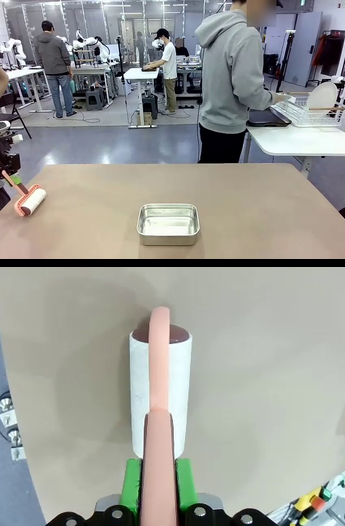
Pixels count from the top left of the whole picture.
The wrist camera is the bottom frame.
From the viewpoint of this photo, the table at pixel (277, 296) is 27 centimeters away.
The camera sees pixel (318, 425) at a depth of 42 centimeters.
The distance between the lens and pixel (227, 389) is 30 centimeters.
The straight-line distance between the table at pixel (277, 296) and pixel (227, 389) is 11 centimeters.
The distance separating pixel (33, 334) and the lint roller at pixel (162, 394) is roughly 10 centimeters.
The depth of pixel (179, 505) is 12 centimeters.
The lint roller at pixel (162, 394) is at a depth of 18 centimeters.
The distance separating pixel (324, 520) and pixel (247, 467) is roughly 108 centimeters.
